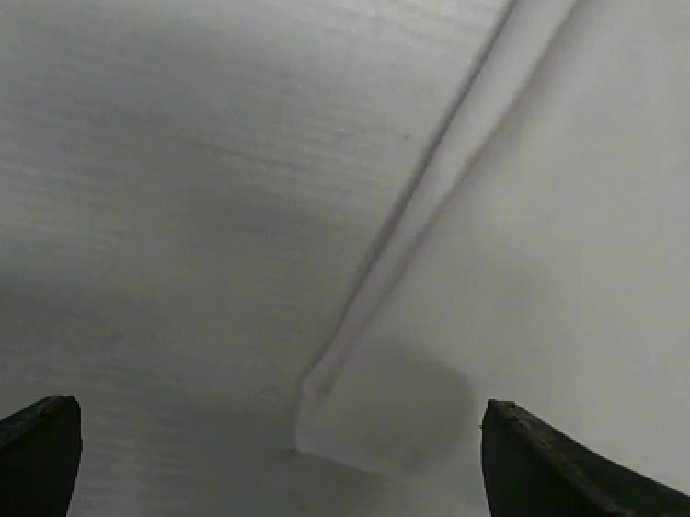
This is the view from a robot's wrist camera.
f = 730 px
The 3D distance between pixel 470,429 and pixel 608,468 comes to 9.2 centimeters.
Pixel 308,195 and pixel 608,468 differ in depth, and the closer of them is pixel 608,468.
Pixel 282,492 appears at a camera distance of 19.0 centimeters.
